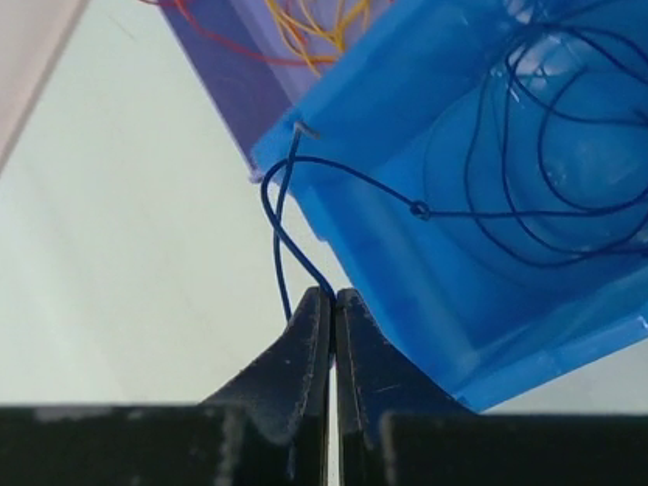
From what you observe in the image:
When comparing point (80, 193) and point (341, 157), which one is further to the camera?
point (80, 193)

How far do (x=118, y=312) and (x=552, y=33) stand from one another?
46.7 centimetres

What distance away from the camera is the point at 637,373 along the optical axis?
0.301 m

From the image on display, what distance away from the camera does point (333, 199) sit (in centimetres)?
35.0

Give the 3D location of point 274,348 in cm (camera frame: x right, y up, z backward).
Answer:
(-0.8, -1.8, -10.3)

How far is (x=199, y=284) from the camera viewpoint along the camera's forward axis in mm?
510

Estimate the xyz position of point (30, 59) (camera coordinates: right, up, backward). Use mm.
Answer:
(-298, 186, -617)

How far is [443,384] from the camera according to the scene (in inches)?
12.76

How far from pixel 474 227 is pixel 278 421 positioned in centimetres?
28.7

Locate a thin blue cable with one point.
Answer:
(280, 227)

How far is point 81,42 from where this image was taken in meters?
0.566

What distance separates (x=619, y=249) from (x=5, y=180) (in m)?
0.665

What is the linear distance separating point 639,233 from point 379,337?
0.759 ft

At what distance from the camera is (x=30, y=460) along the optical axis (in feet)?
0.109

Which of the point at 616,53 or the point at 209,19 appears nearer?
the point at 616,53

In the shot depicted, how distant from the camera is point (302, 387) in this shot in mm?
86

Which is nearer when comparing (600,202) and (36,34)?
(600,202)

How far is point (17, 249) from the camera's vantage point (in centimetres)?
71.5
